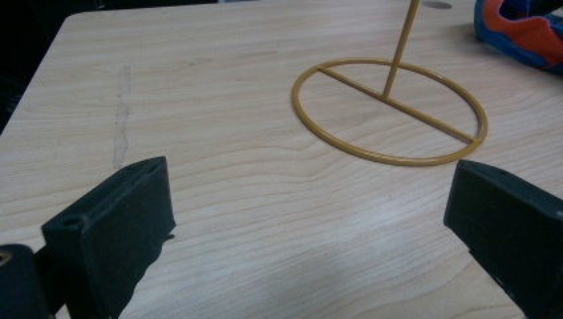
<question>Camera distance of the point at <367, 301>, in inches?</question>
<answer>About 5.1 inches</answer>
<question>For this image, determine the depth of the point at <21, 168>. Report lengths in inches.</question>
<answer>About 7.2 inches</answer>
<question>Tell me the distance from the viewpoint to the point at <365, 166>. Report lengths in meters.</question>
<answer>About 0.192 meters</answer>
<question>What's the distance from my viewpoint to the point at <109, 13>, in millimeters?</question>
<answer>About 398 millimeters</answer>
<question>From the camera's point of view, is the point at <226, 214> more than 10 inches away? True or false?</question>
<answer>False</answer>
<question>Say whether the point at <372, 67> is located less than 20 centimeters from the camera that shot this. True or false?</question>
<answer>False</answer>
